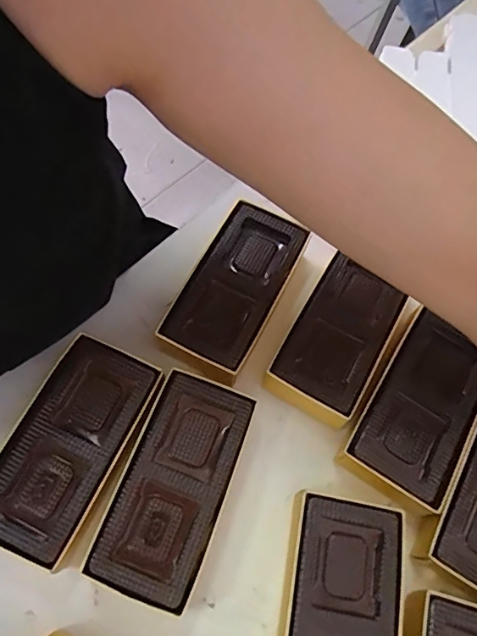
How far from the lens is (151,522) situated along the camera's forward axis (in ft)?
0.888

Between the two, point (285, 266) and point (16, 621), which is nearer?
point (16, 621)

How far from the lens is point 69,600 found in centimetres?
27.6

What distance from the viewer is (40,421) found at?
11.23 inches

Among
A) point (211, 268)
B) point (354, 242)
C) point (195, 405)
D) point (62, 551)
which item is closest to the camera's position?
point (354, 242)

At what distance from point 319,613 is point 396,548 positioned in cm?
5.1

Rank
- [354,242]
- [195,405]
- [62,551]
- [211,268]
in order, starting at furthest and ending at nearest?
[211,268], [195,405], [62,551], [354,242]

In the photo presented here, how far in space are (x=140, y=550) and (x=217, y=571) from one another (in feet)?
0.159

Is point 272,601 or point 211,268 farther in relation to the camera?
point 211,268

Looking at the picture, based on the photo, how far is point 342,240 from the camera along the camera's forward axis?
23.3cm

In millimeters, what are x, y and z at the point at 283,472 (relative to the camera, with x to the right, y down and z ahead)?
(27, 92, 307)

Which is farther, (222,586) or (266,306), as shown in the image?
(266,306)

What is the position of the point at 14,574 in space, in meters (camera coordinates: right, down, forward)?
(-0.122, 0.139, 0.280)

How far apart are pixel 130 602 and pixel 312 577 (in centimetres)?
9.9

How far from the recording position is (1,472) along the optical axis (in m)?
0.272

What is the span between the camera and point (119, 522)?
270 mm

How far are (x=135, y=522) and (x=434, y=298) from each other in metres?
0.191

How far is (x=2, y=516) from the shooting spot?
0.262 meters

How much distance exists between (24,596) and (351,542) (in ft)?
0.577

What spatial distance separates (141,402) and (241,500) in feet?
0.271

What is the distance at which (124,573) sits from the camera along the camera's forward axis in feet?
0.838

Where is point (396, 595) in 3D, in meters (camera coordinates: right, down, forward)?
(0.080, 0.139, 0.262)

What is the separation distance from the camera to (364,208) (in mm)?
205
